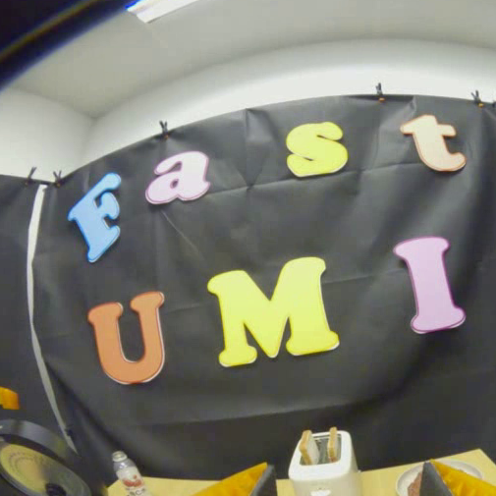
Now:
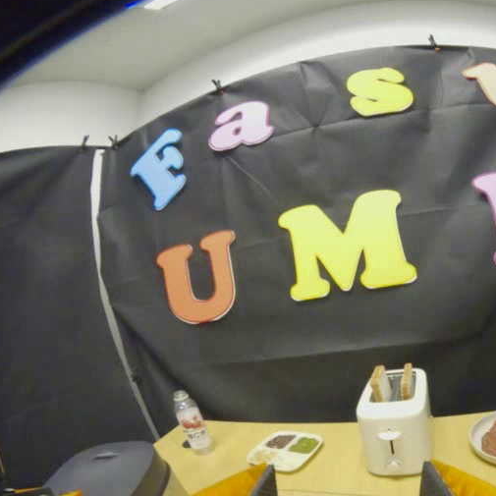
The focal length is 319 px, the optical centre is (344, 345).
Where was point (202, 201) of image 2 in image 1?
[134, 258]
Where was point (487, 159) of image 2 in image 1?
[410, 223]
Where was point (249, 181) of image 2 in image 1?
[181, 240]
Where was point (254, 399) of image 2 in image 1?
[187, 458]
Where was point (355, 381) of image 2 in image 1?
[283, 442]
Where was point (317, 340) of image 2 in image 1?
[244, 403]
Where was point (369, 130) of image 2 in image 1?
[301, 191]
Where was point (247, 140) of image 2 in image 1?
[182, 195]
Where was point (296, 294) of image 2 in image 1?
[224, 360]
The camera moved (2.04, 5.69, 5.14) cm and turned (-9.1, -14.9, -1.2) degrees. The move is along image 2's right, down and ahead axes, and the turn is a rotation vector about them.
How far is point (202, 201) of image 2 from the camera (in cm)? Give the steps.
Same point in image 1: (134, 258)
Lens distortion: too large to triangulate
Depth ≈ 83.6 cm
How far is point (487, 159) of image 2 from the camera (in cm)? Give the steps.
Same point in image 1: (410, 223)
Lens distortion: too large to triangulate
Depth ≈ 68.9 cm
